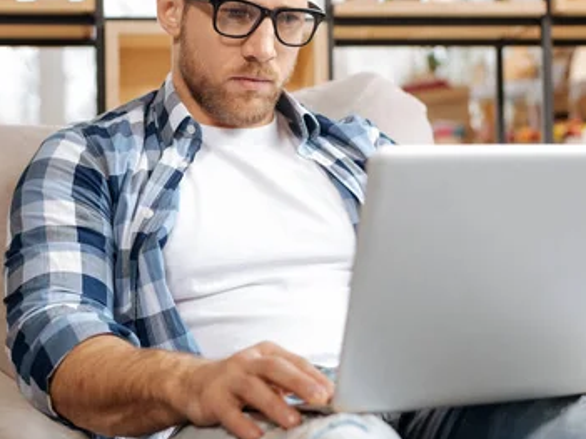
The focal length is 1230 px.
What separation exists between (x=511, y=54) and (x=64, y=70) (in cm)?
177

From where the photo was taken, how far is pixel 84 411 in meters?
1.15

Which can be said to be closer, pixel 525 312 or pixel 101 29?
pixel 525 312

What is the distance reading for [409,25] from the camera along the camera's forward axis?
2.75 metres

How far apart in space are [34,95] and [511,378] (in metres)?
3.91

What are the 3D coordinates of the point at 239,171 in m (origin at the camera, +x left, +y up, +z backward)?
(0.06, 0.06, -1.47)

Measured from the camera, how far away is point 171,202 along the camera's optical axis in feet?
4.48

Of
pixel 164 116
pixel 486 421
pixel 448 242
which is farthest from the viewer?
pixel 164 116

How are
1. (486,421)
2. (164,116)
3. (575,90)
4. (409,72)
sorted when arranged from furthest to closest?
(409,72), (575,90), (164,116), (486,421)

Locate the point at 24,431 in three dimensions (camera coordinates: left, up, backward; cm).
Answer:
(27, -21, -124)

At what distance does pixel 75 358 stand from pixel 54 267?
127 mm

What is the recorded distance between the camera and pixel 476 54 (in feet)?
14.7

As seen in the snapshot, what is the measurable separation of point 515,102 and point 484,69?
0.81 ft

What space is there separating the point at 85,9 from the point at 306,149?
4.11 ft

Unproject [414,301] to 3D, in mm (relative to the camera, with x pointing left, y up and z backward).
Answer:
(-90, -60, -903)

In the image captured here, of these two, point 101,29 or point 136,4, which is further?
point 136,4

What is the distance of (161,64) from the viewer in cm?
285

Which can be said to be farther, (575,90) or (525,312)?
(575,90)

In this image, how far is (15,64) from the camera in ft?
15.6

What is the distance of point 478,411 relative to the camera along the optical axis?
1104mm

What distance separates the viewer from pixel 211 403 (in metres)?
0.99

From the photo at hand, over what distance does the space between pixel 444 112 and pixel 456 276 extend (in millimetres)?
3204

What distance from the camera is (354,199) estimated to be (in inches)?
58.6
